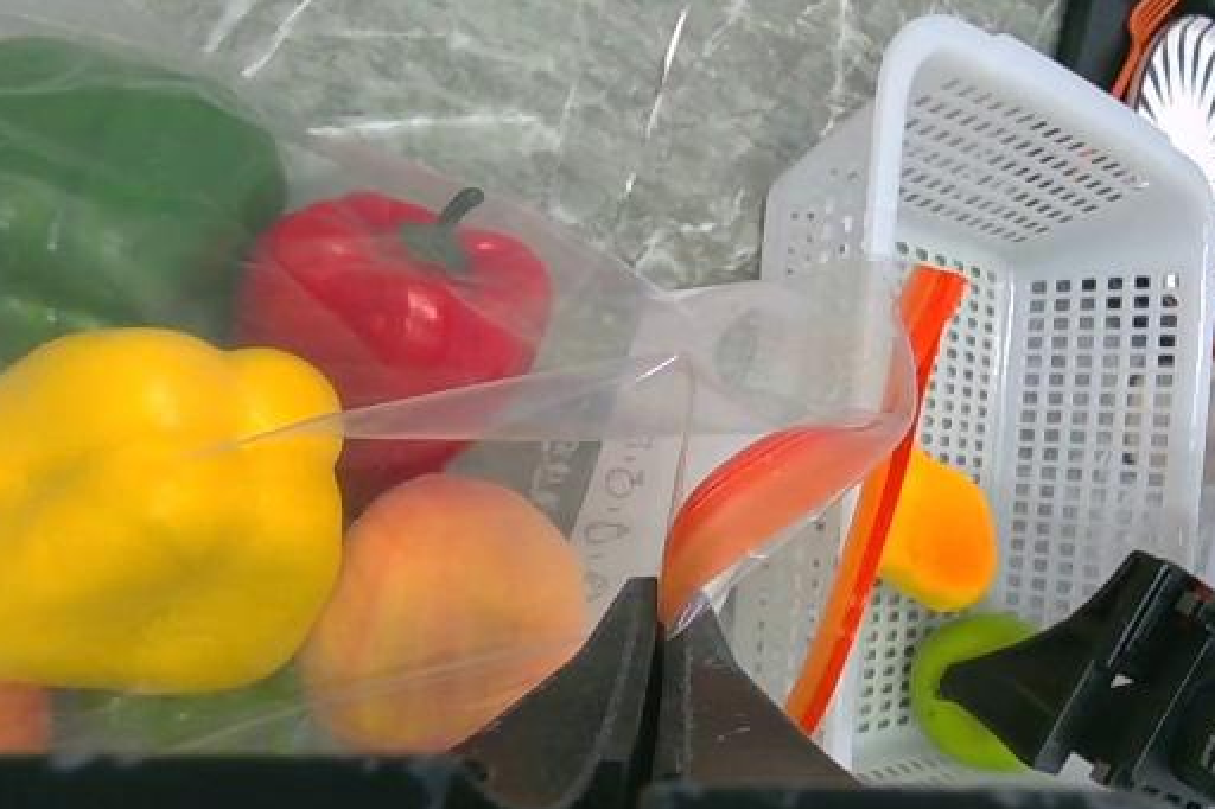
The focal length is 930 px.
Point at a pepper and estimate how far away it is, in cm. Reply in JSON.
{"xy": [129, 513], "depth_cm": 17.7}
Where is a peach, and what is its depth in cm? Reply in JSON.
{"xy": [437, 608], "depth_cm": 22.3}
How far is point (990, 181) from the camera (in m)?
0.43
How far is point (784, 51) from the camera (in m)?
0.42
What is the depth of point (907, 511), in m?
0.41
